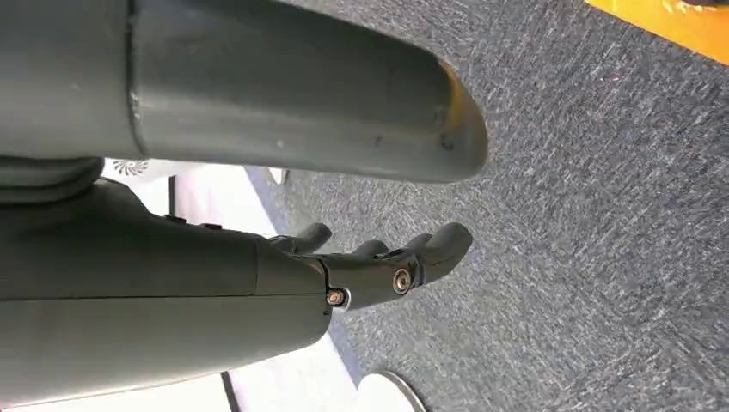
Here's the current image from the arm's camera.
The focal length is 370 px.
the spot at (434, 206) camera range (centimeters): 76.5
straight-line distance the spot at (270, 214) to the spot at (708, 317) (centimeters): 128.2
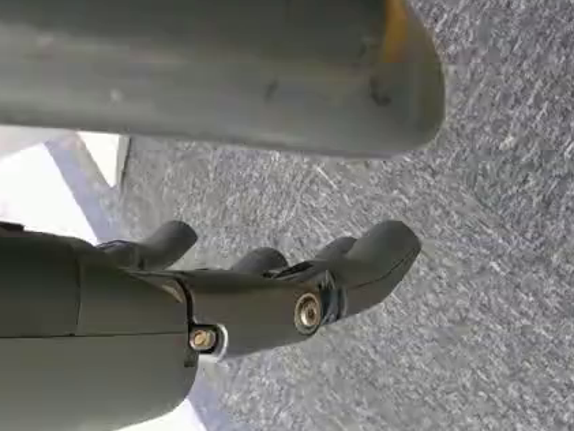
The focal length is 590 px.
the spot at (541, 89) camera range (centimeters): 56.9
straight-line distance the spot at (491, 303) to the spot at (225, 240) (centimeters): 49.3
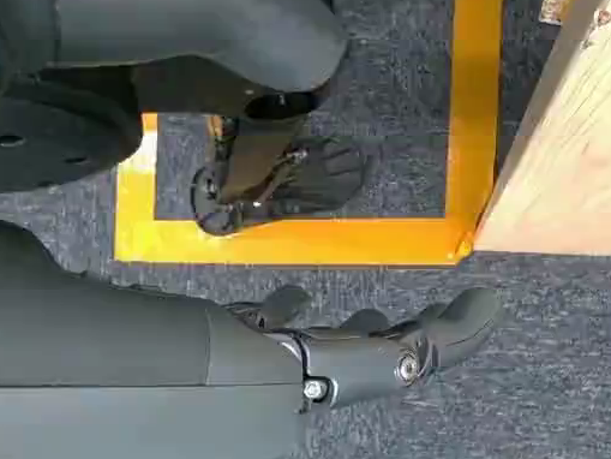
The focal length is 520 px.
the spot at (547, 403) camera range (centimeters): 58.6
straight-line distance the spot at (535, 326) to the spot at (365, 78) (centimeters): 37.8
